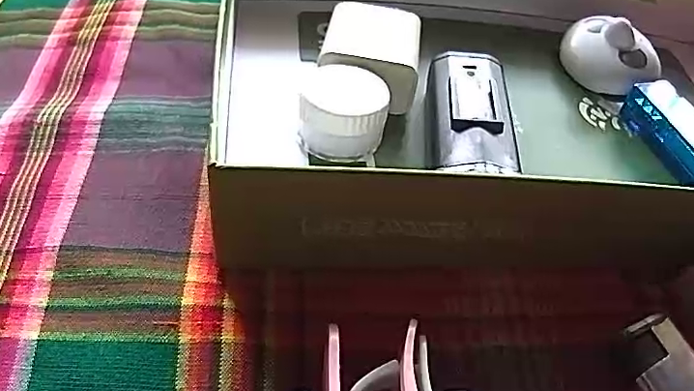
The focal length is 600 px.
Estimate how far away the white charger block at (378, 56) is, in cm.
19.6
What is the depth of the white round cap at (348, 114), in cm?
17.0
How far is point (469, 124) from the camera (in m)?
0.164
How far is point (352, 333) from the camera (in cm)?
14.4
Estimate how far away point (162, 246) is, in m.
0.151
